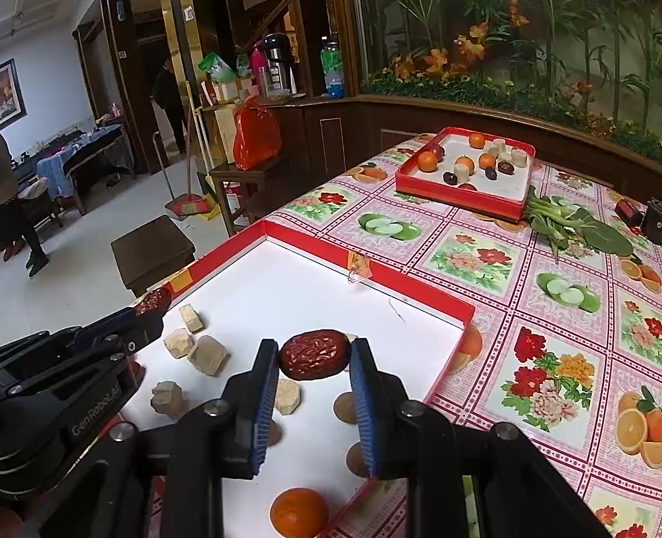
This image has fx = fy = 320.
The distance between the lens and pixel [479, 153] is 19 in.
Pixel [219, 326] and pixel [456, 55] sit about 45 in from each other.
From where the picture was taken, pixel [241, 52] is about 57 in away.
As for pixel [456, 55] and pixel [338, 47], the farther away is pixel [338, 47].
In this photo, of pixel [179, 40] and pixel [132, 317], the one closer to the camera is pixel [132, 317].
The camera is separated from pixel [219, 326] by 10 in.
